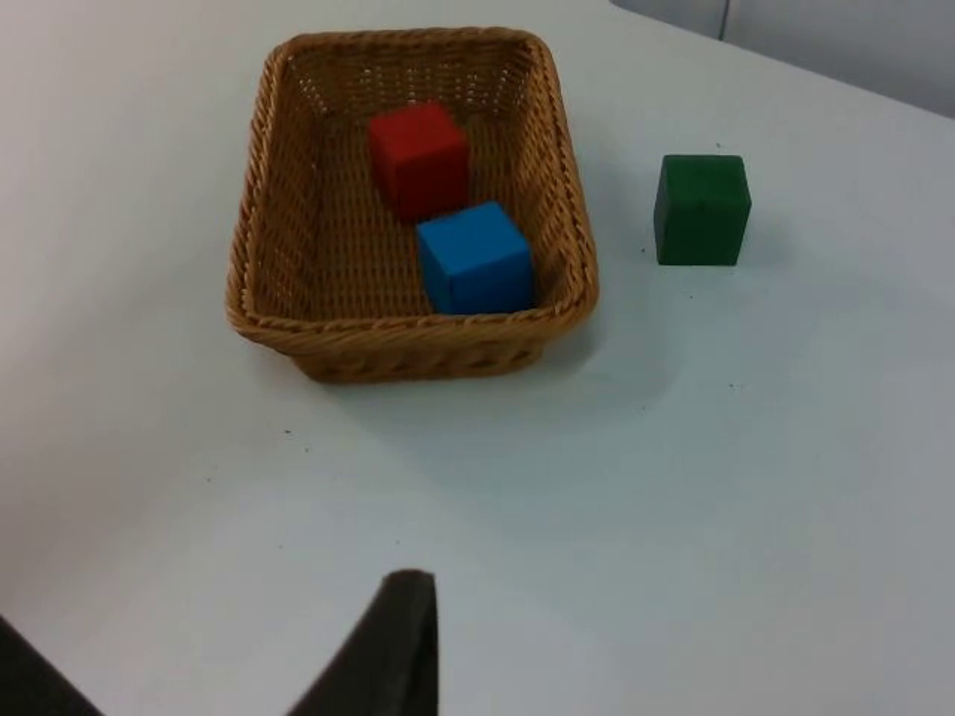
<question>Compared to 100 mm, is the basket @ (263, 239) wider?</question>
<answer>yes</answer>
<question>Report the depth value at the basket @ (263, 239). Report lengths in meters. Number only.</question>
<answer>0.510</answer>
